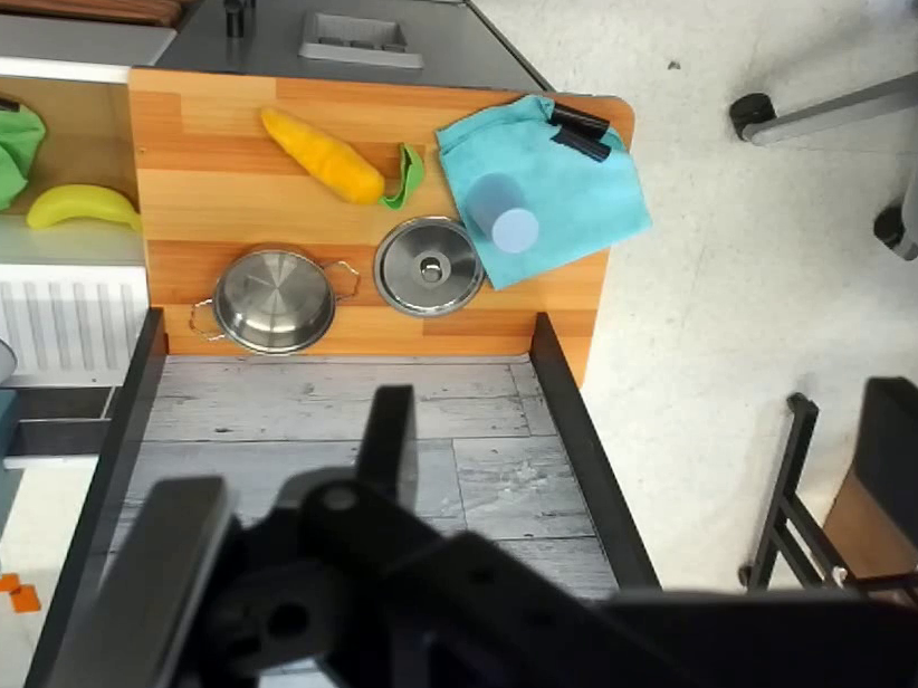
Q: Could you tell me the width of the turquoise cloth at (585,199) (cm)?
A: 14.4 cm
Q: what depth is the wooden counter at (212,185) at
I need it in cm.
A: 64.7 cm
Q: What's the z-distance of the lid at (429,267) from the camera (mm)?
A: 708 mm
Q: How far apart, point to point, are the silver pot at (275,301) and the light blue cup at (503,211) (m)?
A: 0.222 m
